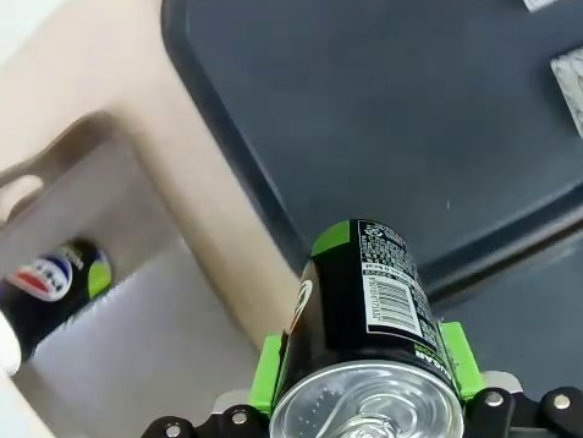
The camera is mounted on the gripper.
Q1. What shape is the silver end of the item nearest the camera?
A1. Round

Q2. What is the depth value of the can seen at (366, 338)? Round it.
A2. 11 centimeters.

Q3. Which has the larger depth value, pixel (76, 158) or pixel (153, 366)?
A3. Pixel (153, 366).

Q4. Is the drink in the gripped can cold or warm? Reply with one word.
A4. Unknown

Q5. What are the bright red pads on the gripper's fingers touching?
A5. The pads are green, and they're touching a can.

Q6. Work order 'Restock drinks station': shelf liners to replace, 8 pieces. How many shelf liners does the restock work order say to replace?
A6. The work order says to replace 8 shelf liners.

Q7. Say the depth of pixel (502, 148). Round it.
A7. 25 centimeters.

